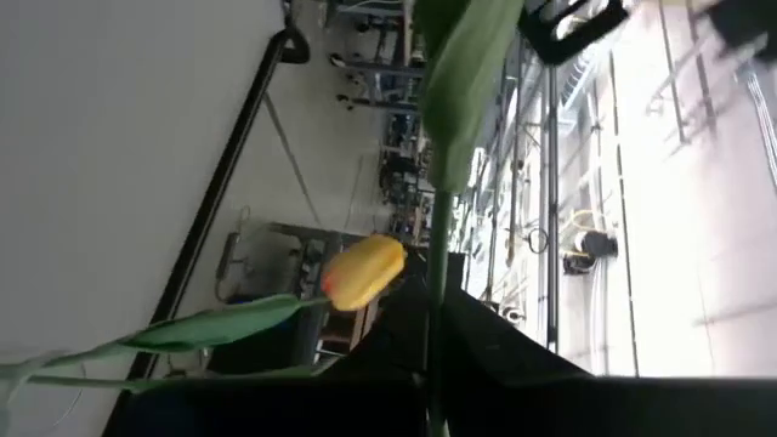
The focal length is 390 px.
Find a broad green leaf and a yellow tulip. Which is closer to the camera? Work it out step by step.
Broad green leaf: pixel (468, 50), depth ≈ 8.4 cm
Yellow tulip: pixel (362, 268), depth ≈ 20.8 cm
Depths: 8.4 < 20.8
Closer: broad green leaf
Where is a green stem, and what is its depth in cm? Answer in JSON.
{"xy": [443, 196], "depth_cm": 9.2}
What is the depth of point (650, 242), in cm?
368.1
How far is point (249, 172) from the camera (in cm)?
247.5
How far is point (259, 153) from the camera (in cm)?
256.7
